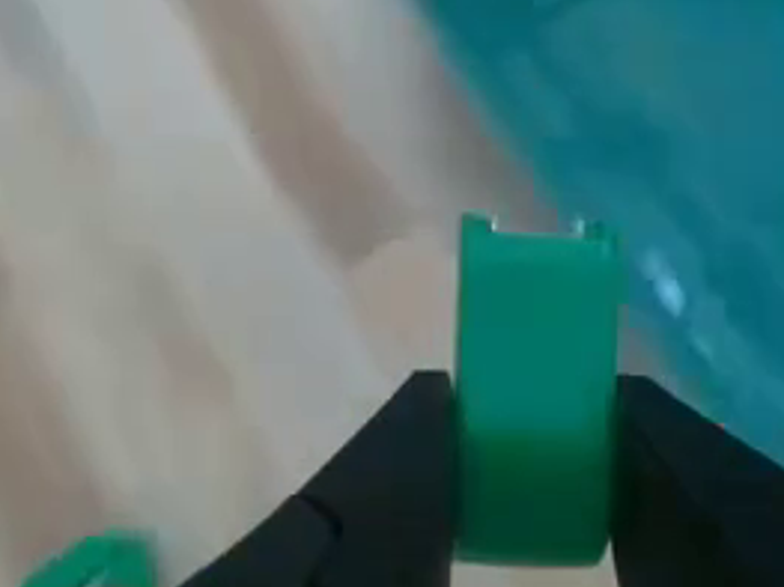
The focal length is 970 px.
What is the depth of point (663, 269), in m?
0.289
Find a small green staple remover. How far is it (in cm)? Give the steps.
Pixel: (535, 394)
Edges: (526, 564), (543, 233)
Size in the image = sqrt((543 - 526)**2 + (564 - 233)**2) = 331 px
True size ~ 3.4 cm
Distance = focal length * true size / size in the image = 970 * 3.4 / 331 = 10.0 cm
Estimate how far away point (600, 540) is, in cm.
9.8
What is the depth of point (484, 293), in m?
0.101
